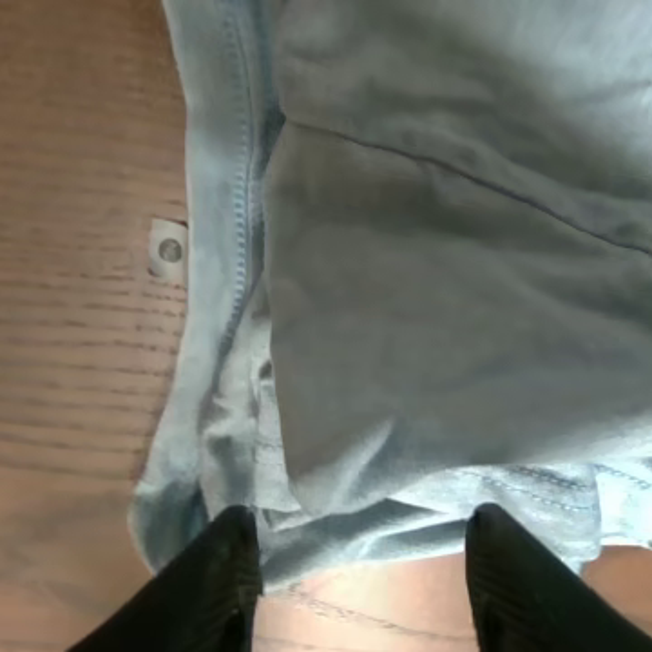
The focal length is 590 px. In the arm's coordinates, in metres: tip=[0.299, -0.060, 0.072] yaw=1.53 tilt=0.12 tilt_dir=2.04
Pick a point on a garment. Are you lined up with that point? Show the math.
Garment: at (565, 252)
Going straight down, the gripper lands at: (334, 368)
Offset right in the picture ≈ 0.064 m
Offset up in the picture ≈ 0.026 m
Picture right, in the arm's axes = (cos(yaw), sin(yaw)) = (cos(1.53), sin(1.53)) = (0.041, 0.999)
Picture up, in the arm's axes = (-sin(yaw), cos(yaw)) = (-0.999, 0.041)
Move = offset right * picture right + offset up * picture up = 0.064 * (0.041, 0.999) + 0.026 * (-0.999, 0.041) = (-0.023, 0.065) m
Target = tip + move = (0.299, -0.060) + (-0.023, 0.065) = (0.276, 0.005) m
Length of the move = sqrt((-0.023)^2 + 0.065^2) = 0.069 m
Lined up (within 0.02 m)? 0.069 >= 0.02, so no
